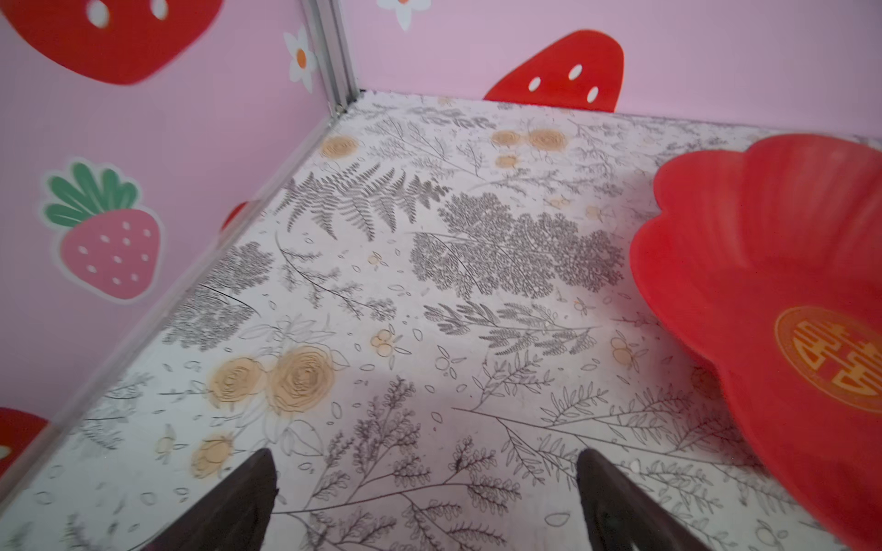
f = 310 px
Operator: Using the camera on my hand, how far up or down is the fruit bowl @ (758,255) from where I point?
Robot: I'd say 0.012 m up.
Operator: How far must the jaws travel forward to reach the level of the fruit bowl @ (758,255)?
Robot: Something like 0.133 m.
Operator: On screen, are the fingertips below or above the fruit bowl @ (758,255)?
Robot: The fingertips appear below the fruit bowl @ (758,255) in the camera image.
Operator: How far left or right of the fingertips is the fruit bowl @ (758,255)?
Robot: 0.227 m to the right, approximately.
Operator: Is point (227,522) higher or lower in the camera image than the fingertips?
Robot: In the camera image, point (227,522) appears lower than the fingertips.
